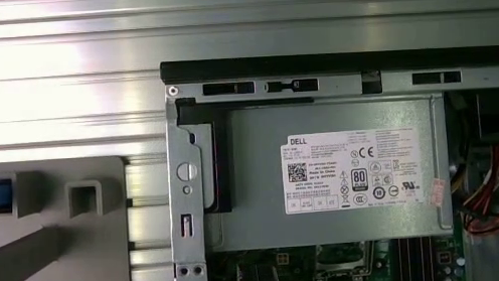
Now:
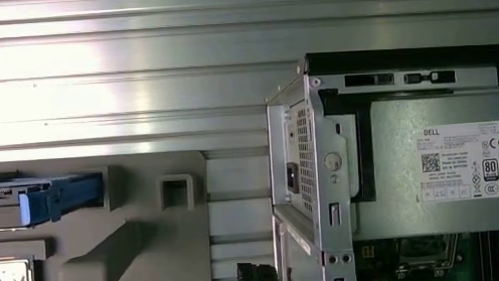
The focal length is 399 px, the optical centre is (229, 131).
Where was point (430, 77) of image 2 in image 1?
[291, 85]
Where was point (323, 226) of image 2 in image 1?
[175, 237]
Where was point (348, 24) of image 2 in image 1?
[271, 28]
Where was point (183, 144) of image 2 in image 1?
[103, 149]
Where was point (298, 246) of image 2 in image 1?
hidden
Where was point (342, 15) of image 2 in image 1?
[265, 19]
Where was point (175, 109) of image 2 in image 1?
[95, 114]
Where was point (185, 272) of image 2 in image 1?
[103, 278]
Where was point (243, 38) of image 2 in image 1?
[165, 43]
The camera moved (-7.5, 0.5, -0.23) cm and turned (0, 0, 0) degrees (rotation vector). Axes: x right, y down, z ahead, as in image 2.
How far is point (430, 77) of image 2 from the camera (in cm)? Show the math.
Same point in image 1: (291, 85)
Lens distortion: small
Corrected for the turn = (291, 85) rotated by (0, 0, 0) degrees = (291, 85)
Shift in x = 291 - 430 = -139 px
Pixels from centre = 291 - 229 = 62 px
Depth = (focal length * move right - pixels from centre * move ahead) / shift = (399 * (-7.5) - 62 * (-0.23)) / (-139) = (-2992.5 - (-14.26)) / (-139) = -2978.24 / (-139) = 21.4 cm
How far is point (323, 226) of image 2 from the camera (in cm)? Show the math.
Same point in image 1: (175, 237)
Lens distortion: small
Corrected for the turn = (175, 237) rotated by (0, 0, 0) degrees = (175, 237)
Shift in x = 175 - 323 = -148 px
Pixels from centre = 175 - 229 = -54 px
Depth = (focal length * move right - pixels from centre * move ahead) / shift = (399 * (-7.5) - (-54) * (-0.23)) / (-148) = (-2992.5 - 12.42) / (-148) = -3004.92 / (-148) = 20.3 cm
